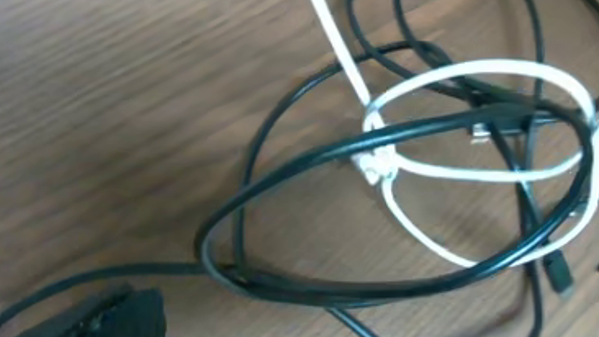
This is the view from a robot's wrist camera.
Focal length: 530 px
Input: Which one is deeper in the image, the spot at 511,25 or the spot at 398,242?
1. the spot at 398,242
2. the spot at 511,25
Output: 2. the spot at 511,25
Input: The spot at 398,242 is how far from the spot at 136,157?
1. 8.4 centimetres
2. 14.0 centimetres
Output: 2. 14.0 centimetres
Input: What's the depth to the spot at 524,148?
1. 16.4 centimetres
2. 29.3 centimetres
Output: 2. 29.3 centimetres
Input: Can you tell how far the spot at 490,144 is from the camera?
1. 16.3 centimetres
2. 29.3 centimetres
Output: 2. 29.3 centimetres
Input: Could you check which is nearer to the camera, the spot at 567,260 or the spot at 207,23?
1. the spot at 567,260
2. the spot at 207,23
Output: 1. the spot at 567,260
Input: Distance of the spot at 136,157 from the lens?
1. 51.6 centimetres
2. 28.7 centimetres
3. 16.0 centimetres
Output: 2. 28.7 centimetres
